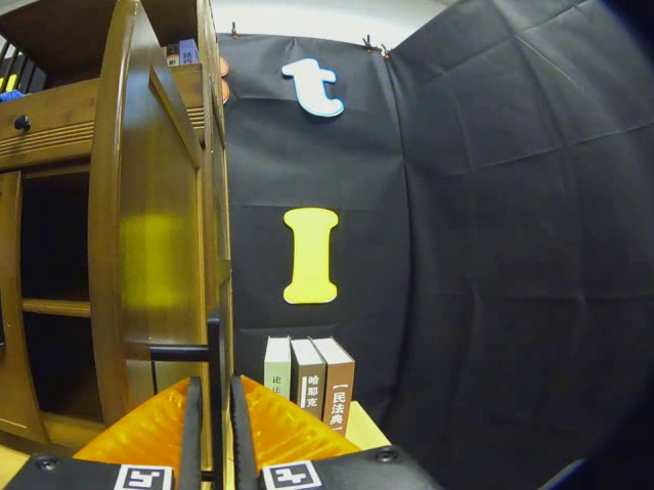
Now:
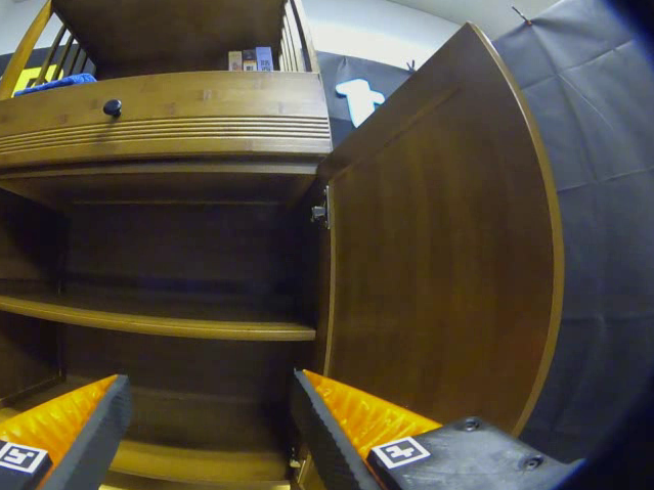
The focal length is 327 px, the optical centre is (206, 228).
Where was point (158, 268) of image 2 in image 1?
hidden
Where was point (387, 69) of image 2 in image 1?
[340, 46]
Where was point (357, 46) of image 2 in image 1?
[310, 26]
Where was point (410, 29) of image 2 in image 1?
[370, 4]
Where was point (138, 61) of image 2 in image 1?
[83, 65]
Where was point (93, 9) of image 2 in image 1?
[29, 24]
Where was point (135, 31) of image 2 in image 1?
[72, 38]
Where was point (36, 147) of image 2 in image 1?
out of view
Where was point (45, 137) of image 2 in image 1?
out of view
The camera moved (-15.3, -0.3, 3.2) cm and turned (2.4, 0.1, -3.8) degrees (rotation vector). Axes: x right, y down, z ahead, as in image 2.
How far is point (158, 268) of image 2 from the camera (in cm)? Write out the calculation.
Same point in image 1: hidden, so can't triangulate
Estimated depth: about 74.4 cm
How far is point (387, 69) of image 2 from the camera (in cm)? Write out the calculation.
Same point in image 1: (340, 46)
Lens distortion: too large to triangulate
Estimated depth: about 103.0 cm
